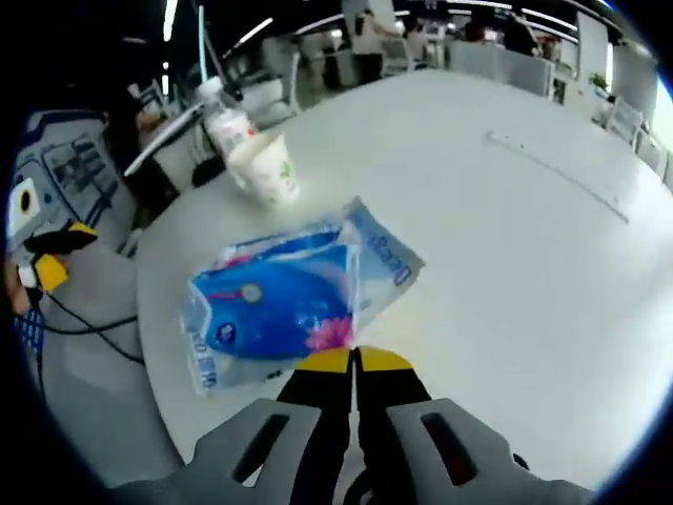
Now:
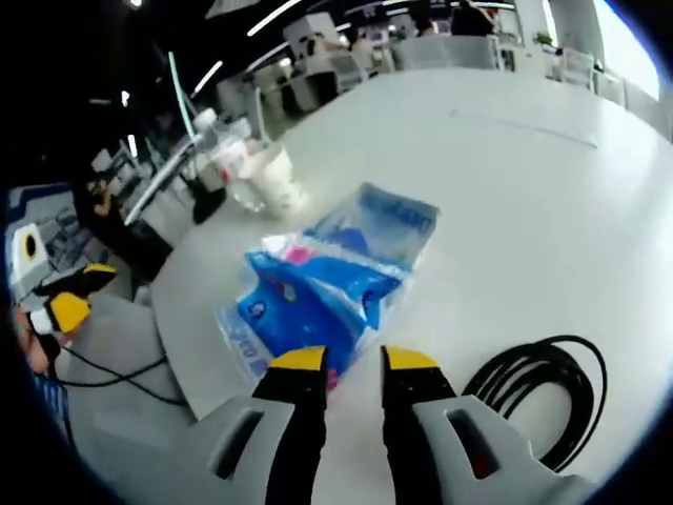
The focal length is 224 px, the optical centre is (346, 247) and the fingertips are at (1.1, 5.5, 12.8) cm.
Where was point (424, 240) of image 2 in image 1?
[397, 293]
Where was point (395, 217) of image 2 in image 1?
[376, 254]
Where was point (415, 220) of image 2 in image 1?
[396, 266]
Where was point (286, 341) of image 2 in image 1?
[240, 344]
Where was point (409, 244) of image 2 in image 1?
[380, 292]
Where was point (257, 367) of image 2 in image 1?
[203, 363]
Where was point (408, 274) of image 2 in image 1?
[371, 321]
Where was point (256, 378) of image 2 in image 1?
[200, 372]
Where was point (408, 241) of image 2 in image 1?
[381, 288]
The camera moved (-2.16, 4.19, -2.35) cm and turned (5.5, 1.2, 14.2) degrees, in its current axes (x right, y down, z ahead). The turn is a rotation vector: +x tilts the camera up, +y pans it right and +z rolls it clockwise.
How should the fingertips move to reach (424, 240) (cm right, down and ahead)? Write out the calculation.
In image 1: (397, 293)
Lens distortion: small
Without the rotation = (397, 293) rotated by (-5.5, -1.2, -14.2) degrees = (406, 302)
Disparity in y = 302 - 240 = 62 px
Pixels from centre = 302 - 247 = 55 px
Depth = (focal length * move down - pixels from centre * move ahead) / disparity = (224 * 4.19 - 55 * (-2.35)) / 62 = (938.56 - (-129.25)) / 62 = 1067.81 / 62 = 17.2 cm
Right of the camera ≈ 6.3 cm
Down from the camera ≈ -0.5 cm
Offset = (right, down, depth) - fingertips = (6.3, -0.5, 17.2) - (1.1, 5.5, 12.8) = (5.2, -6.0, 4.4) cm
Is that point where the fingertips would close? no
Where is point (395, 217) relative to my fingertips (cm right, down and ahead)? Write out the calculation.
In image 1: (376, 254)
Lens distortion: small
Without the rotation = (376, 254) rotated by (-5.5, -1.2, -14.2) degrees = (375, 268)
Disparity in y = 268 - 217 = 51 px
Pixels from centre = 268 - 247 = 21 px
Depth = (focal length * move down - pixels from centre * move ahead) / disparity = (224 * 4.19 - 21 * (-2.35)) / 51 = (938.56 - (-49.35)) / 51 = 987.91 / 51 = 19.4 cm
Right of the camera ≈ 4.4 cm
Down from the camera ≈ -2.7 cm
Offset = (right, down, depth) - fingertips = (4.4, -2.7, 19.4) - (1.1, 5.5, 12.8) = (3.3, -8.2, 6.6) cm
Is that point where the fingertips would close? no
